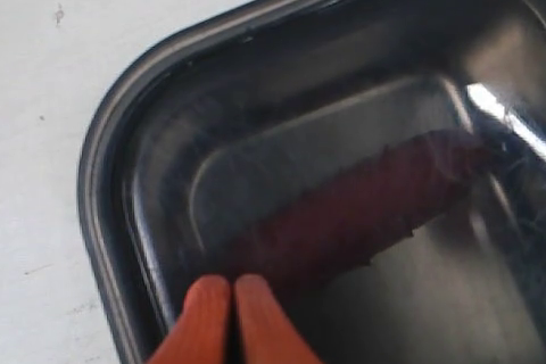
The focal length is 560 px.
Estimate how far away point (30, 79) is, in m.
0.19
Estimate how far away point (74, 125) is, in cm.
18.4
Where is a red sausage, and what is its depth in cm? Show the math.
Position in the image: (353, 211)
Opposite edges: (331, 176), (378, 251)
Apparent size = √((378 - 331)² + (251 - 176)²) = 89 px
True size ≈ 2.6 cm
Distance = focal length × true size / apparent size = 560 × 2.6 / 89 = 16.4 cm
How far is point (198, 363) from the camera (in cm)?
8.2
